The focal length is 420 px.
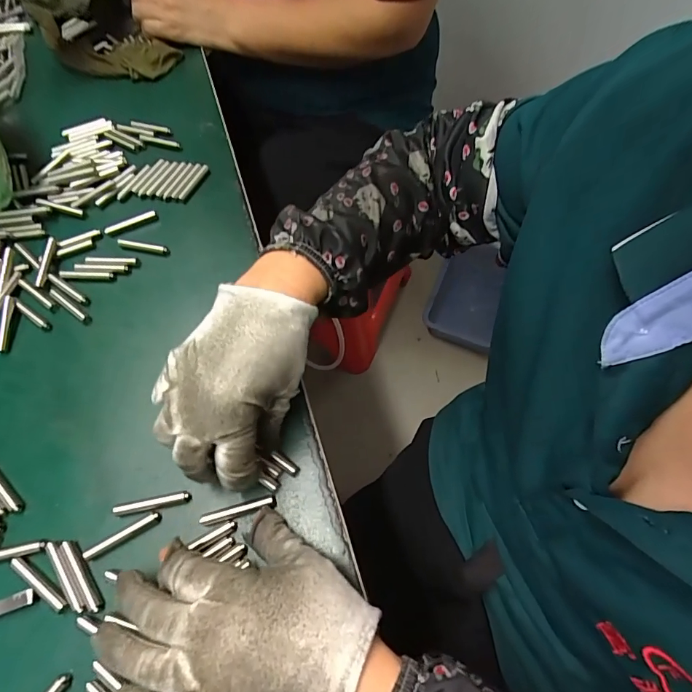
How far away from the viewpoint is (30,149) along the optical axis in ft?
1.52

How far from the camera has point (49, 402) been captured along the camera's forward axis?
0.32 meters

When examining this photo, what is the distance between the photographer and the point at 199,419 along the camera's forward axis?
236 millimetres

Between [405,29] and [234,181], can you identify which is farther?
[405,29]

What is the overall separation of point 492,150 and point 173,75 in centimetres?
43.6

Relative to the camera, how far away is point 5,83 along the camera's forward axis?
50.4cm

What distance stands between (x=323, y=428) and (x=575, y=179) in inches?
35.05

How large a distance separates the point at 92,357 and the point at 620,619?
0.39m

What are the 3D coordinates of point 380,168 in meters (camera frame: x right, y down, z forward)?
(0.024, -0.125, 0.296)

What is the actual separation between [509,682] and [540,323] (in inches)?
12.01

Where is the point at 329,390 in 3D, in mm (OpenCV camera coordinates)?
(-43, 116, 1108)

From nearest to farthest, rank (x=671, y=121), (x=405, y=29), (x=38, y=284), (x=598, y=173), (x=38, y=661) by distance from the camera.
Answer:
(x=671, y=121)
(x=598, y=173)
(x=38, y=661)
(x=38, y=284)
(x=405, y=29)

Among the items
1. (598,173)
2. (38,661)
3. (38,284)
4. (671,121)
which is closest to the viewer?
(671,121)

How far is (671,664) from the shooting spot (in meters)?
0.19

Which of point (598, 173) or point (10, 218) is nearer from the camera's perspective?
point (598, 173)

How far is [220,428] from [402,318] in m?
0.95

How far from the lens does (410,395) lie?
111.3 cm

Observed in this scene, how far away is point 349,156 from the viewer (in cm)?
64.8

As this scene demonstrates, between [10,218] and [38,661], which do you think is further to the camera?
[10,218]

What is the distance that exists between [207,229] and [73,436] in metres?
0.21

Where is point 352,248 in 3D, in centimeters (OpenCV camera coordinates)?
(0.4, -6.3, 27.5)

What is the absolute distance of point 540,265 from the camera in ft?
0.82

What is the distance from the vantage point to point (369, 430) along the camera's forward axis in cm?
105.5
